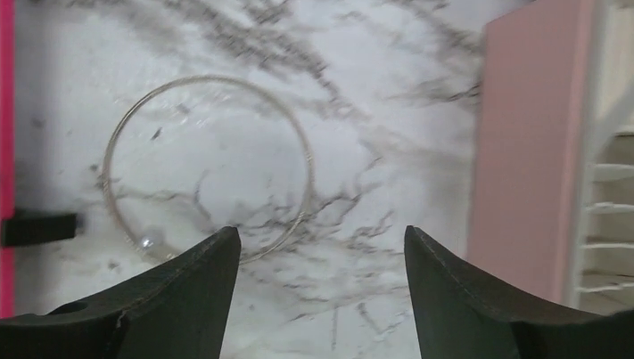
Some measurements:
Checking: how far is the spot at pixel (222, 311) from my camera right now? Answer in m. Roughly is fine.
About 0.13 m.
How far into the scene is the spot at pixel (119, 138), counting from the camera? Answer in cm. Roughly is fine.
The spot at pixel (119, 138) sits about 21 cm away.
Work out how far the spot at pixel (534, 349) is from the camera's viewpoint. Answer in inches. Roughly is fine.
Depth: 2 in.
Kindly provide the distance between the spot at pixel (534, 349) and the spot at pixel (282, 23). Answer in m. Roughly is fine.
It comes to 0.21 m.
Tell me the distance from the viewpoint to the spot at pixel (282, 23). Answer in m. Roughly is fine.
Approximately 0.22 m.
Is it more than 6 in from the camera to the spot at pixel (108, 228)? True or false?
true
